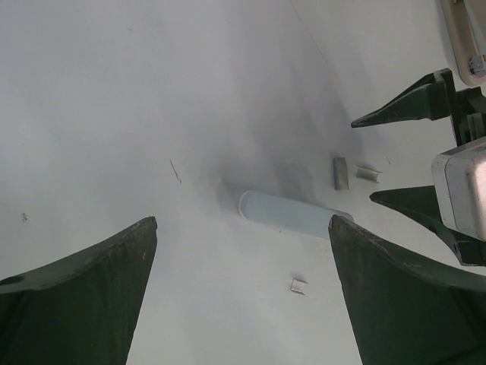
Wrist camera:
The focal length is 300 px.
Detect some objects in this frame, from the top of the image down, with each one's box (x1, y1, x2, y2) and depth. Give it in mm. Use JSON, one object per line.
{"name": "beige plastic tray", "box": [441, 0, 486, 87], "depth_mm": 356}
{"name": "small metal piece", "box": [333, 157, 349, 190], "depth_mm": 324}
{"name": "small metal piece", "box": [356, 167, 381, 183], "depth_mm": 333}
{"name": "light blue cylinder", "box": [238, 191, 354, 239], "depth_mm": 267}
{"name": "small metal piece", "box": [290, 278, 308, 295], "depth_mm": 311}

